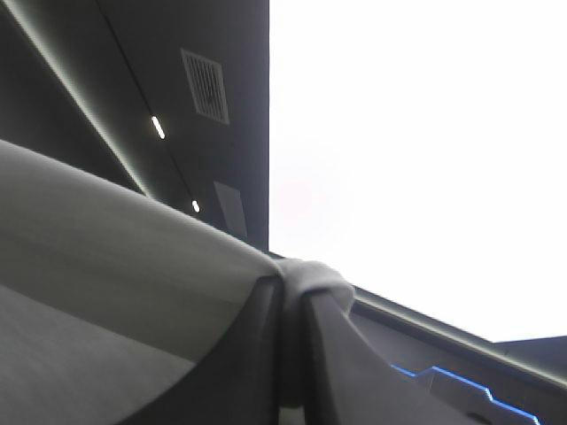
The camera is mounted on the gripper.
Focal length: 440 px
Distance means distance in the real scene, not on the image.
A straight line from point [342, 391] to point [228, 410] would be 1.8 cm long.
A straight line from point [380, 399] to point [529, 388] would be 557.2 cm long.
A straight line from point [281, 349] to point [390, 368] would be 3.6 cm long.
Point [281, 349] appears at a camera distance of 10.5 cm.
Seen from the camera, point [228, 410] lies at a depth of 6.2 cm.
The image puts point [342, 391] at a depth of 6.7 cm.
